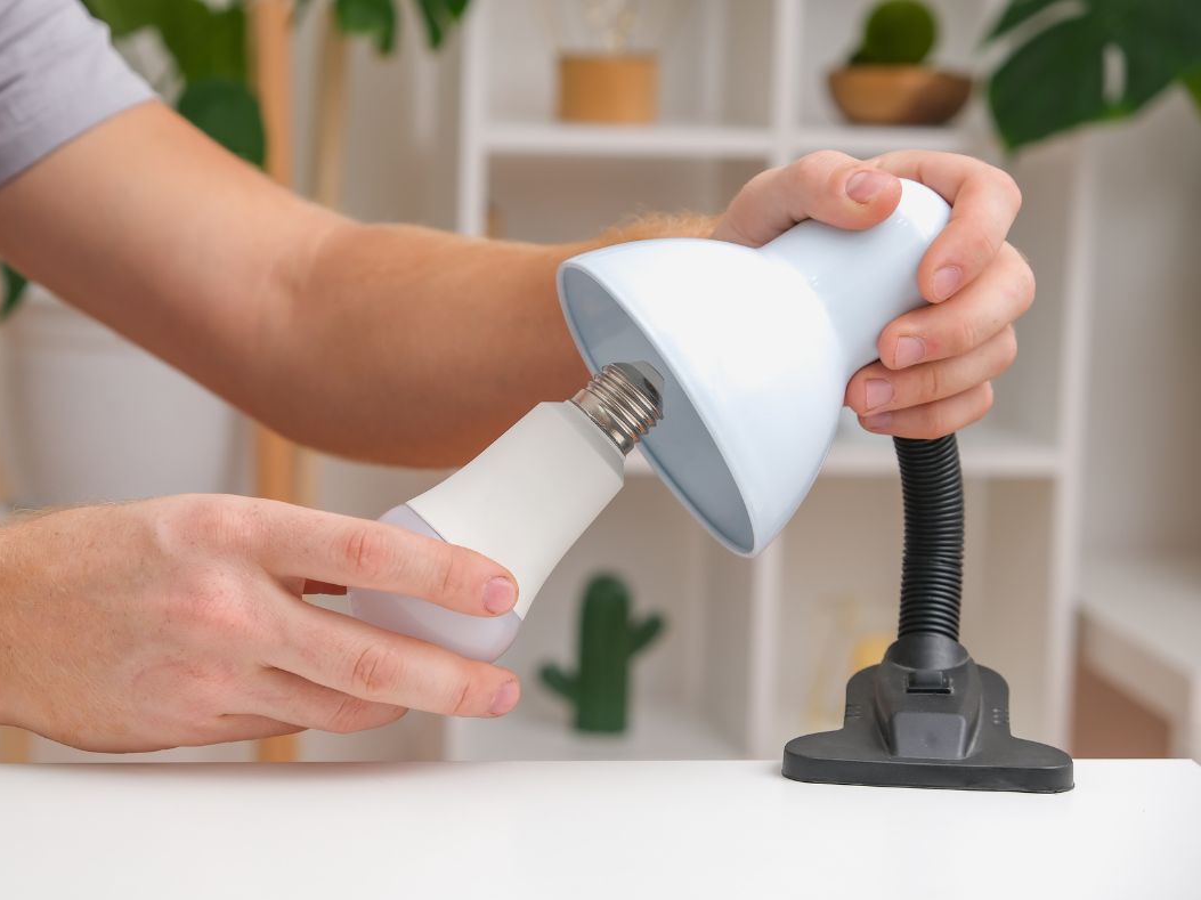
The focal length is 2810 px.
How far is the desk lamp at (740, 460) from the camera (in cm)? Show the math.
Edges: (352, 591), (1068, 789)
Actual size ≈ 26.8 cm
Size in the image = √((1068 - 352)² + (789 - 591)²) = 743 px
Distance from the camera = focal length × actual size / size in the image = 2810 × 26.8 / 743 = 101.4 cm
